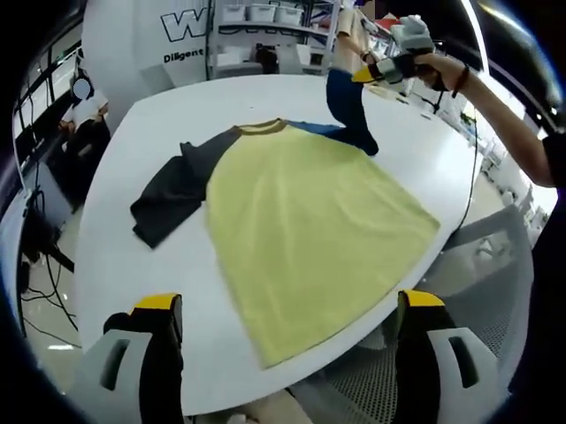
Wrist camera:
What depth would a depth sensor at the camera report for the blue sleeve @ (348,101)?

Around 32.6 centimeters

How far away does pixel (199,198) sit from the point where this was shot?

Around 25.7 centimeters

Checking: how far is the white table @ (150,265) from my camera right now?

Around 18.6 centimeters

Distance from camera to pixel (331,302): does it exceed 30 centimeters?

Nope

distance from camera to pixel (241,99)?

Around 56.0 centimeters

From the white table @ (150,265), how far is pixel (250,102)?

Around 56.4 centimeters

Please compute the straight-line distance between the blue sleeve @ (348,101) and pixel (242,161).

Around 24.8 centimeters

